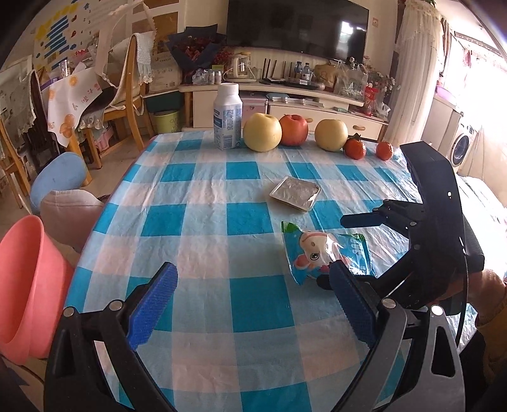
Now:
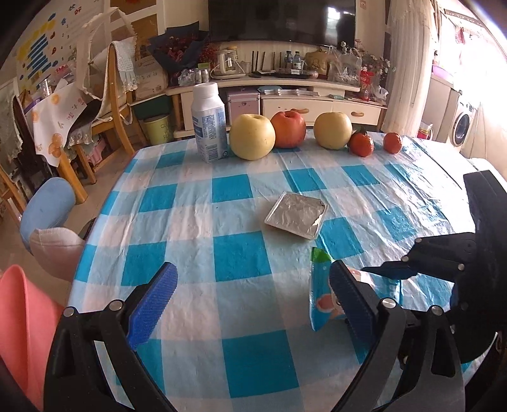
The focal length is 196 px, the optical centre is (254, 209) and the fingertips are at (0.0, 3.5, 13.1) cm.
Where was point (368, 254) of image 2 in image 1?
[352, 229]
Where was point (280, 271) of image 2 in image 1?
[280, 231]
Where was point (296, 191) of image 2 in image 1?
[296, 177]
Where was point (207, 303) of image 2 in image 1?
[219, 249]
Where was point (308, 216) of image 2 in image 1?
[305, 194]
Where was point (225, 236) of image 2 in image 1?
[236, 203]
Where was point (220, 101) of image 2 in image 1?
[239, 99]
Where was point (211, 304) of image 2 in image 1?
[223, 250]
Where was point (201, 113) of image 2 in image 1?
[223, 107]
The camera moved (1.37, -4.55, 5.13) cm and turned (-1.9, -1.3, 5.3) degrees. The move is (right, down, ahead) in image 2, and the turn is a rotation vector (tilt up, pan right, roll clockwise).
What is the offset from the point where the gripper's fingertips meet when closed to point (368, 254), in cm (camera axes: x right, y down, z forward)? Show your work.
In image 1: (352, 229)
Lens distortion: too large to triangulate
Estimated depth ~ 19.4 cm
Right of the camera ~ 13.1 cm
Down from the camera ~ 5.2 cm
Offset = (right, down, depth) - fingertips = (13.1, 5.2, 19.4) - (0.0, 3.5, 13.1) = (13.1, 1.7, 6.3) cm
Would closing now pinch that exact spot? no
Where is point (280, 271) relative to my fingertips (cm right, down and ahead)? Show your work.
In image 1: (280, 231)
Lens distortion: small
With the camera's turn undone = (280, 231) rotated by (1.9, 1.3, -5.3) degrees = (286, 222)
Disparity in y = 222 - 271 = -49 px
Pixels from centre = 222 - 209 = 13 px
Depth = (focal length * move down - pixels from centre * move ahead) / disparity = (196 * (-4.55) - 13 * 5.13) / (-49) = (-891.8 - 66.69) / (-49) = -958.49 / (-49) = 19.6 cm
Right of the camera ~ 2.7 cm
Down from the camera ~ 6.5 cm
Offset = (right, down, depth) - fingertips = (2.7, 6.5, 19.6) - (0.0, 3.5, 13.1) = (2.7, 3.0, 6.5) cm
Would closing now pinch that exact spot? no
